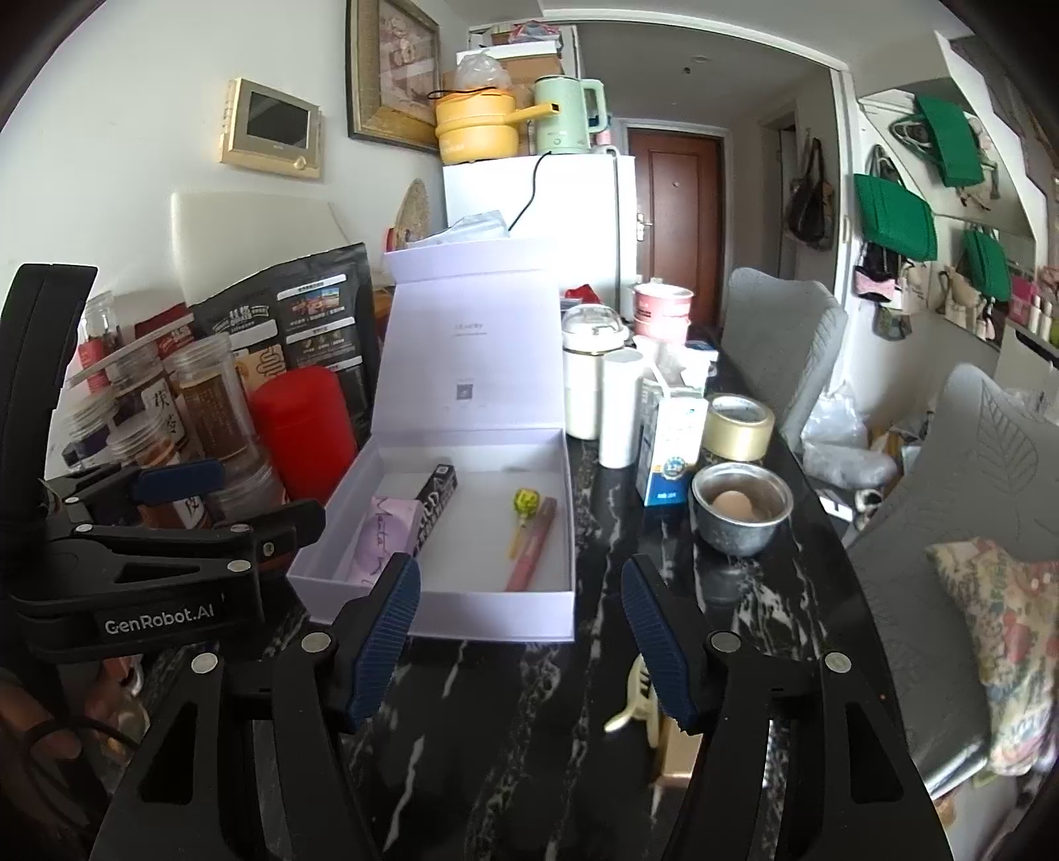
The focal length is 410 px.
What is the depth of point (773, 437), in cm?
51.0
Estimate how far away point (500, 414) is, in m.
0.447
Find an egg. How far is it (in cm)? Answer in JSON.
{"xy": [726, 501], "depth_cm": 35.2}
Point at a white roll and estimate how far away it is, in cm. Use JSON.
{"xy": [623, 365], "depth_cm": 40.9}
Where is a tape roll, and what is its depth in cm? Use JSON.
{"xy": [736, 432], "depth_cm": 45.0}
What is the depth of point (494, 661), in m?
0.273
